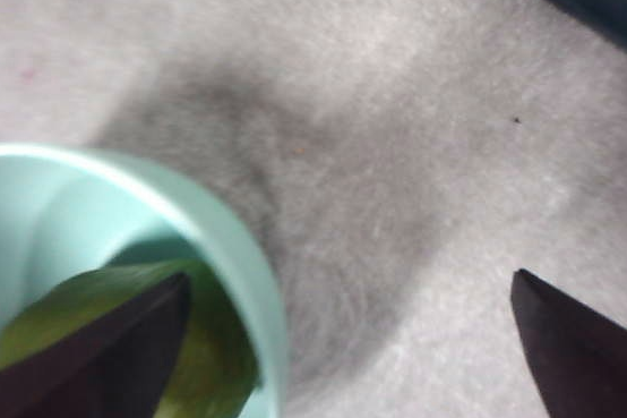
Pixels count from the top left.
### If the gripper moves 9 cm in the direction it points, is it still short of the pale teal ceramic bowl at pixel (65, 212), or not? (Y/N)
N

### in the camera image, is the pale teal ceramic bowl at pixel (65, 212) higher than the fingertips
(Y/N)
Y

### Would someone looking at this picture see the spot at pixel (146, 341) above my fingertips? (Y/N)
N

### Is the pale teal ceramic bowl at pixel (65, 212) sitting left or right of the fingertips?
Left

